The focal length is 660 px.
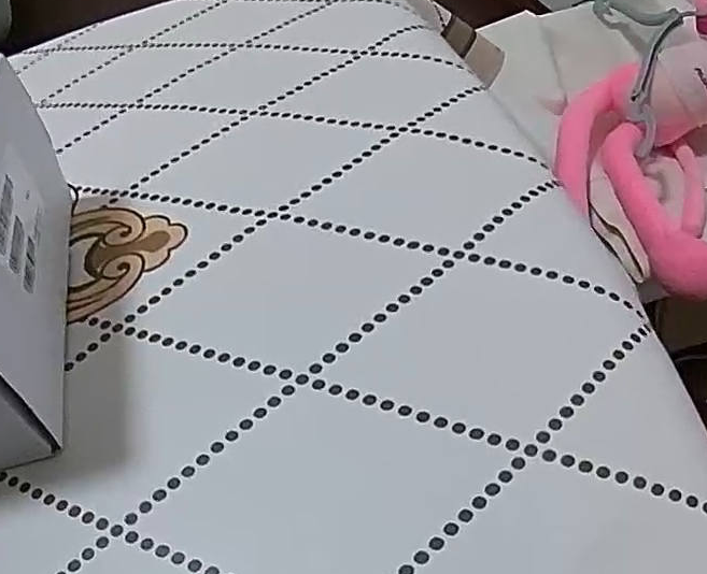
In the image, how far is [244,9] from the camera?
1.127 feet

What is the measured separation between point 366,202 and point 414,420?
0.277 feet

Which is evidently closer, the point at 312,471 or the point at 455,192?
the point at 312,471

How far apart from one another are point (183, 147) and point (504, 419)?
0.17m

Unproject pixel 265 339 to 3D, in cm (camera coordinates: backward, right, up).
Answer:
(-18.7, -2.5, -1.5)

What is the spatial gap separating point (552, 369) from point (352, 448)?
2.29 inches

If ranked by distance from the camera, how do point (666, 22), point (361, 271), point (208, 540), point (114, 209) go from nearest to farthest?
point (208, 540), point (361, 271), point (114, 209), point (666, 22)

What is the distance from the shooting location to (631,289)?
0.633 feet

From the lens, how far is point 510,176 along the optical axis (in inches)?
8.83

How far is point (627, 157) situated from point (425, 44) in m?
0.37

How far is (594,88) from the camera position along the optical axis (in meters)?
0.66

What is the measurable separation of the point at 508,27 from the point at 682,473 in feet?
2.32

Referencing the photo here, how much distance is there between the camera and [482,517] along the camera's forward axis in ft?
0.48

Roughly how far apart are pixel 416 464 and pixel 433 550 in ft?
0.07

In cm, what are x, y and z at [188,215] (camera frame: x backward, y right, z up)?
(-22.7, -5.6, 2.6)

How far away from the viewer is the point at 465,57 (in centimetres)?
43.7

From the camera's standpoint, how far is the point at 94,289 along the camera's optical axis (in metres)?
0.21

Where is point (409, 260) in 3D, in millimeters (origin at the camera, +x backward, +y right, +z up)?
(-202, 17, 8)

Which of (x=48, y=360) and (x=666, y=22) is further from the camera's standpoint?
(x=666, y=22)

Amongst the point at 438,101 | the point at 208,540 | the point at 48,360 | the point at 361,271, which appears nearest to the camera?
the point at 208,540

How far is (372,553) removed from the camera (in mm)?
143

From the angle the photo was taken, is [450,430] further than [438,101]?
No

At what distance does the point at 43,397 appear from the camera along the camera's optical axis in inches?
6.42
